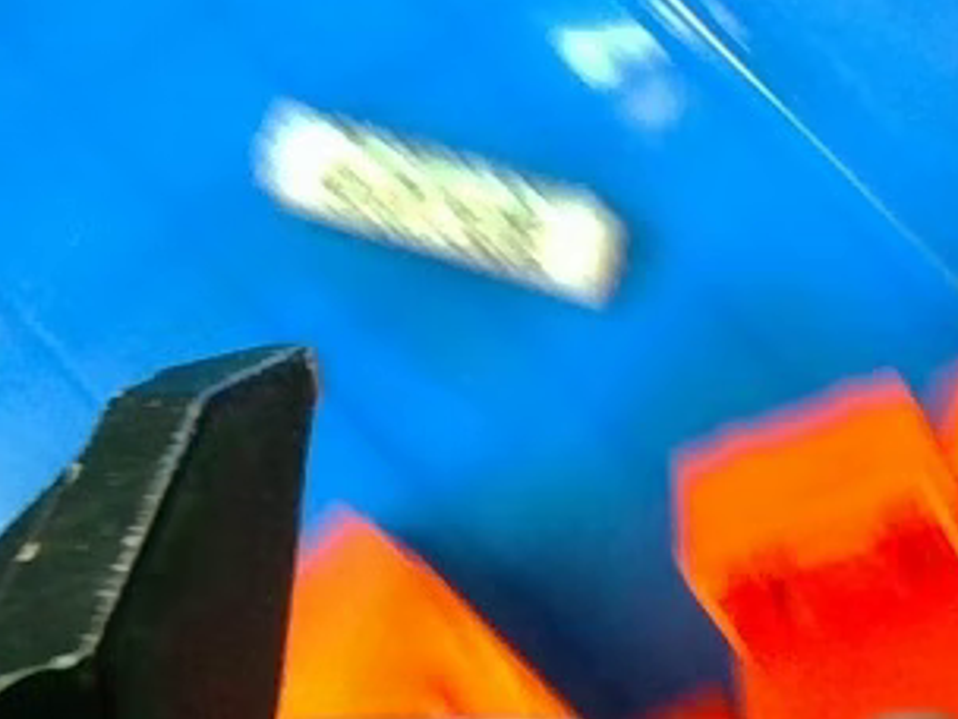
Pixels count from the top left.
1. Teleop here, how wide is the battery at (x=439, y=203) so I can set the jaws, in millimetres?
Around 16 millimetres across.
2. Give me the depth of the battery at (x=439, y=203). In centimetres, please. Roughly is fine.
It's 17 centimetres away.
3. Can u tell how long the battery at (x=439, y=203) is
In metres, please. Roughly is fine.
Around 0.05 metres long.
